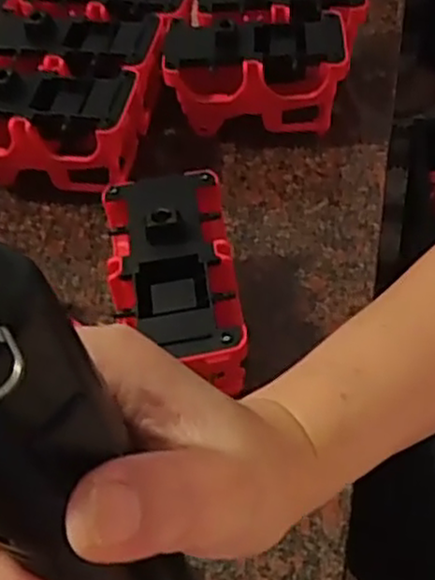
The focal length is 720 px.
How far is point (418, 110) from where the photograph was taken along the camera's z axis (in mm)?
1632

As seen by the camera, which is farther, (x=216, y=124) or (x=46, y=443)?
(x=216, y=124)

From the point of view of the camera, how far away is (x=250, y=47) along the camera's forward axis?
585 millimetres

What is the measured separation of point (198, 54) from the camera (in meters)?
0.605

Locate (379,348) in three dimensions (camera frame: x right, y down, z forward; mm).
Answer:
(61, 22, 268)

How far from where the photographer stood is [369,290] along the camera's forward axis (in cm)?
54.2

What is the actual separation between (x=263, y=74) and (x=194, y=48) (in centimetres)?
6.8

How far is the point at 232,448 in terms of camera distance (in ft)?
0.621

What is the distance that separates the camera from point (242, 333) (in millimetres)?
427

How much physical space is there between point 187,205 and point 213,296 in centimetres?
7.5

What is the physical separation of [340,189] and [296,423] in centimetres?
40.6

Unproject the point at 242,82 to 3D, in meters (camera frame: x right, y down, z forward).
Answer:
(0.021, -0.173, 0.598)

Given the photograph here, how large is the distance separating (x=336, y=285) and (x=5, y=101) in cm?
29.8

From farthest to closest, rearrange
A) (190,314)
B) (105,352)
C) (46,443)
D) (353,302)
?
(353,302) > (190,314) > (105,352) > (46,443)

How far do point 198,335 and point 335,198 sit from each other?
236 millimetres

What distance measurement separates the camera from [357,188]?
0.608 m

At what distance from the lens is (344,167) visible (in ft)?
2.058

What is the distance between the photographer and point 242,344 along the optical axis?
1.386 feet

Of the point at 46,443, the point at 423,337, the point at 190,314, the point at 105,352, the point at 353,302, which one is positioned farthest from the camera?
the point at 353,302

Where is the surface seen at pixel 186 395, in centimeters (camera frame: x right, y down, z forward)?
(-0.8, 2.9, 19.9)

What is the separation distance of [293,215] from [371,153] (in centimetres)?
10.1

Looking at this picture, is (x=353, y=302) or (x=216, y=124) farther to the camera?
(x=216, y=124)

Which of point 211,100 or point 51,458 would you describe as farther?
point 211,100
